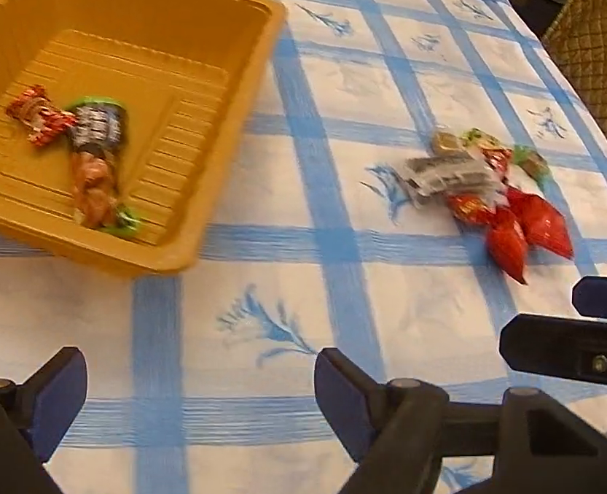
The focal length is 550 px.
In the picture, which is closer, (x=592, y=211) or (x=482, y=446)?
(x=482, y=446)

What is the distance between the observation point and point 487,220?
1.303 ft

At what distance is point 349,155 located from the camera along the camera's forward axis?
413mm

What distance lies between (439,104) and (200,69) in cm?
22.6

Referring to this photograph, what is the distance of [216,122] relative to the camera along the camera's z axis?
1.243ft

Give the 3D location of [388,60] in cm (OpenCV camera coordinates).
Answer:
(9.0, -18.3, 51.6)

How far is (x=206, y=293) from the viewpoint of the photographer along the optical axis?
310 millimetres

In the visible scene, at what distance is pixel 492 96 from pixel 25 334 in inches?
19.29

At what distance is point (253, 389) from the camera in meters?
0.284

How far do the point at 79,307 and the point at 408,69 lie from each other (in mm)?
391

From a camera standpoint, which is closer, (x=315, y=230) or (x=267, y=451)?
(x=267, y=451)

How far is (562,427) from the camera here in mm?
83

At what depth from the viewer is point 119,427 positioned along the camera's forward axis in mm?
250

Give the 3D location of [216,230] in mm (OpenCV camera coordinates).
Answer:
(-54, -10, 337)

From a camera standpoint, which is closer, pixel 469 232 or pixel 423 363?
pixel 423 363

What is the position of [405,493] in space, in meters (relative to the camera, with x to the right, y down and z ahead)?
(0.015, 0.033, 0.068)

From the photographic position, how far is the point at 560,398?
1.118 ft

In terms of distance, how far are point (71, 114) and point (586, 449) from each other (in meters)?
0.349

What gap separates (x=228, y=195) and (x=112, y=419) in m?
0.167

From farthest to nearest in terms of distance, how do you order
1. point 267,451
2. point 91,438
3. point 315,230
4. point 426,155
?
point 426,155 → point 315,230 → point 267,451 → point 91,438

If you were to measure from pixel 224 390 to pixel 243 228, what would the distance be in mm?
110

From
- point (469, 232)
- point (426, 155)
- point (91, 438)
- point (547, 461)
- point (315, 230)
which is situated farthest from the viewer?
point (426, 155)

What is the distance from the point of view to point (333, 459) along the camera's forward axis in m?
0.275
